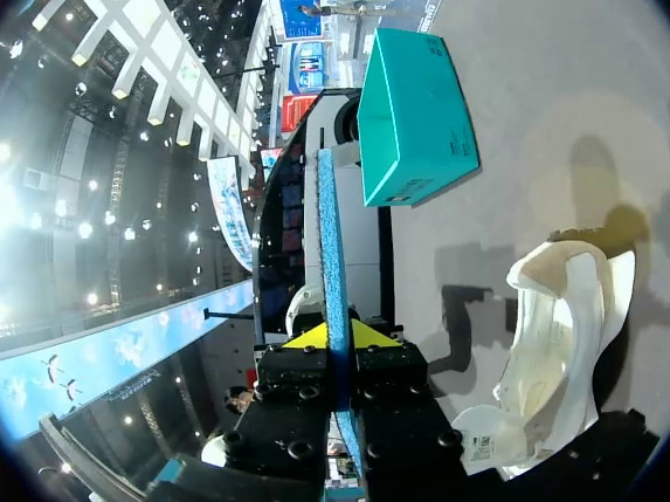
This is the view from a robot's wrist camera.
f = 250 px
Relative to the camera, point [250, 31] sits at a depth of 5.28 m.
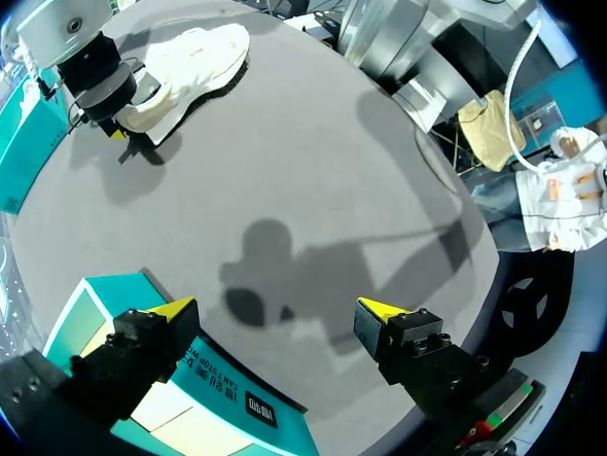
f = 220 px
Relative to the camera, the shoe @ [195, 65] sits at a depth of 0.24 m.
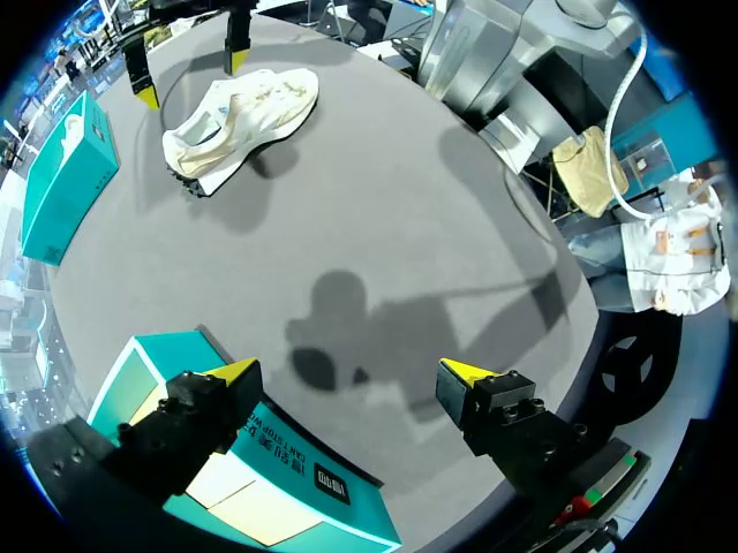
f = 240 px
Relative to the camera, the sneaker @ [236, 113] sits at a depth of 0.24 m.
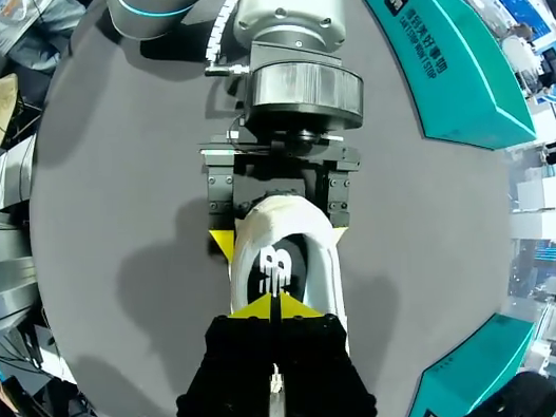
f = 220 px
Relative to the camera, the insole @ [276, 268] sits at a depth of 0.19 m.
